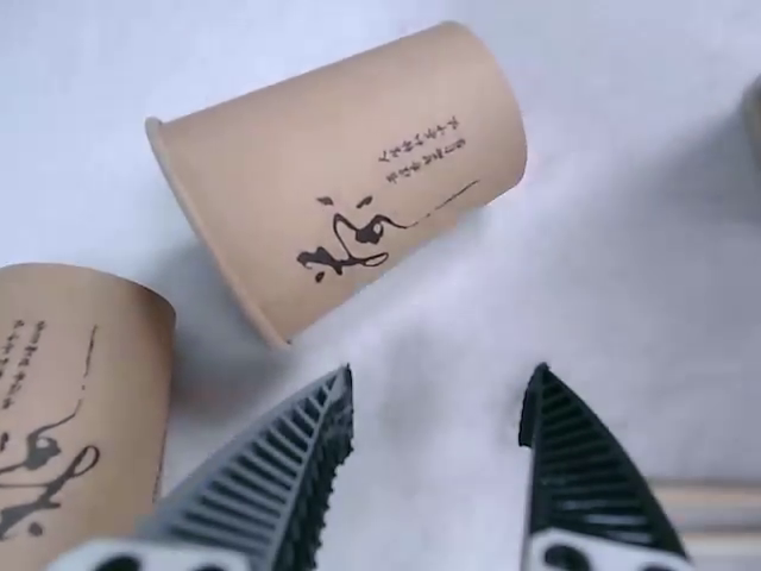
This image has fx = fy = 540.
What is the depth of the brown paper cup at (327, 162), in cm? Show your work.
True size ~ 8.3 cm
Edge pixels: (204, 238), (494, 60)
Size in the image = sqrt((494 - 204)**2 + (238 - 60)**2) = 340 px
Distance = focal length * true size / size in the image = 540 * 8.3 / 340 = 13.2 cm
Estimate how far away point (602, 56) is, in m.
0.18
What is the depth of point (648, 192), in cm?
16.4
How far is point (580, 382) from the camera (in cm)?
15.4
